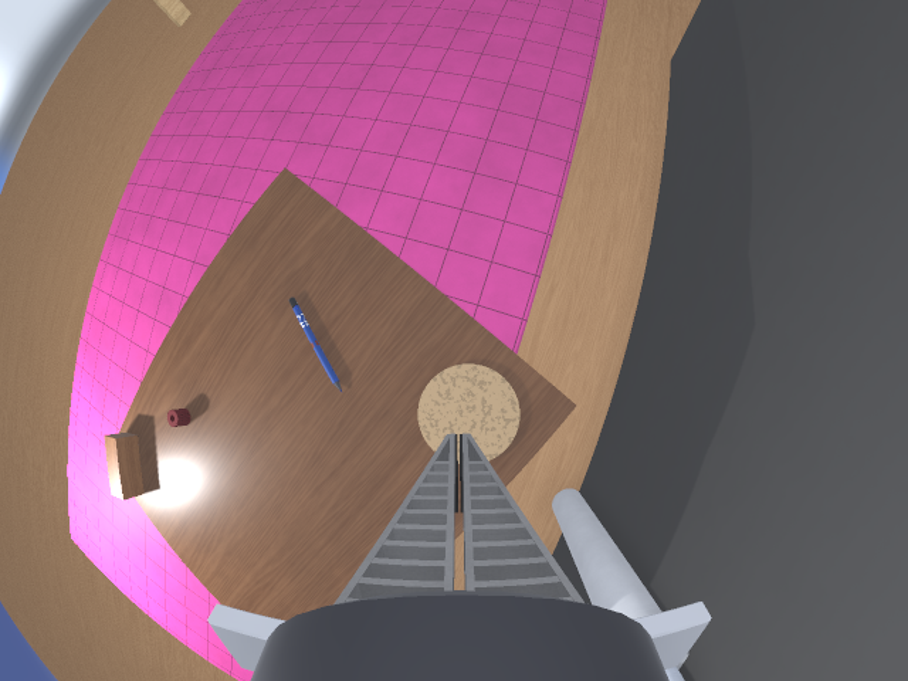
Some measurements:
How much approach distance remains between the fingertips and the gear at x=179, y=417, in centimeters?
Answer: Counting only the direction the gripper points, the gear at x=179, y=417 is ahead of the jaw tips by 19.3 cm.
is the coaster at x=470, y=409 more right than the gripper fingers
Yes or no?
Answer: yes
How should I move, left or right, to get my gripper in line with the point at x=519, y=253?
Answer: In this image, the point at x=519, y=253 sits on the gripper's right.
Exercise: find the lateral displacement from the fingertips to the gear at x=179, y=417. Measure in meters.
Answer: The side-to-side move that centers the gripper on the gear at x=179, y=417 is 0.322 m left.
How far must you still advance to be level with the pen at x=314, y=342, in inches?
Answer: The approach depth from the fingertips to the pen at x=314, y=342 is about 8.6 in.
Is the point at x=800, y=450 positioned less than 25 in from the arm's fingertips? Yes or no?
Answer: yes
